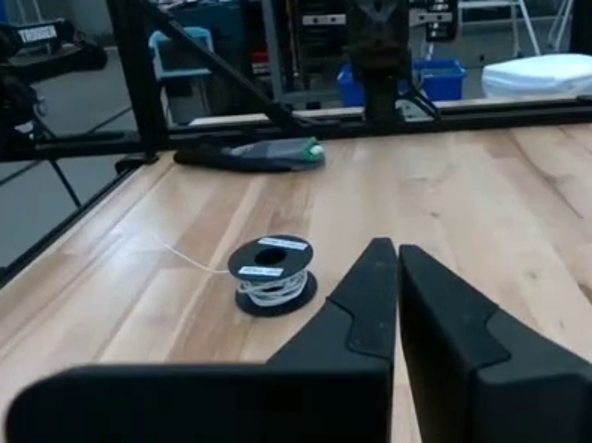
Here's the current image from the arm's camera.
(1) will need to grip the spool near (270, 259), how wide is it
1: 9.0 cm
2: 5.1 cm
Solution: 2
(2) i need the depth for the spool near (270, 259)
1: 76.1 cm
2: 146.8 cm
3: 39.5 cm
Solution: 3
